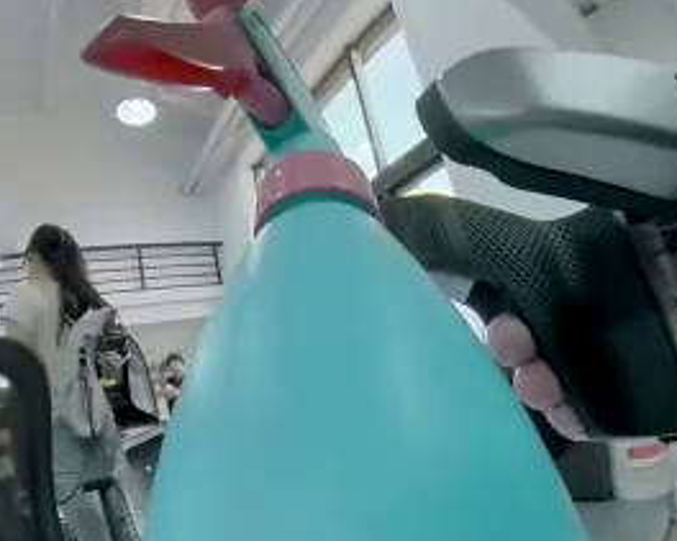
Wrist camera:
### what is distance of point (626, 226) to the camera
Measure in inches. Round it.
The camera is 5in from point (626, 226).

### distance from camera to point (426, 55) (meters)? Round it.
About 3.15m.

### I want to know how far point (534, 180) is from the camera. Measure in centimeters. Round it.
About 8cm.

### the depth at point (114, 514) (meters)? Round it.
The camera is 0.71m from point (114, 514).

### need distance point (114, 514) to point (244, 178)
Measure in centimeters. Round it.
That's roughly 569cm.

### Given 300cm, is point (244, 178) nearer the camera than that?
No.

